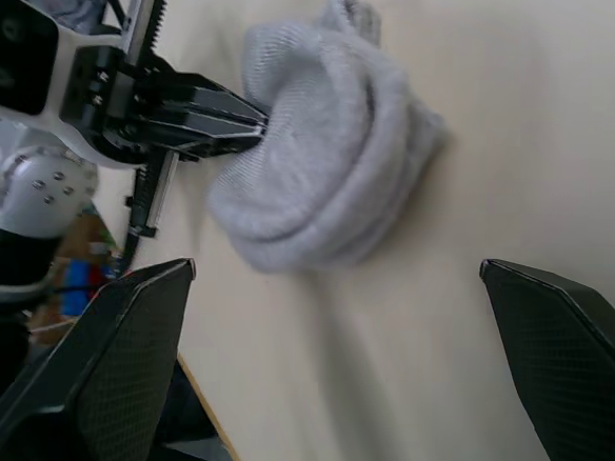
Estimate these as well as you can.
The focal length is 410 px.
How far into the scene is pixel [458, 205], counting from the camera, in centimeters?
About 11.4 cm.
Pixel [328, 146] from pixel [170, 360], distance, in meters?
About 0.060 m.
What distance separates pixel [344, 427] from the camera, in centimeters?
About 14.3 cm.
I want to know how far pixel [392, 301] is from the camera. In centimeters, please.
About 13.1 cm.
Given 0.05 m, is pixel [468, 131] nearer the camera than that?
No.
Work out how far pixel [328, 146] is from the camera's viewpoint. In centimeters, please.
About 10.1 cm.
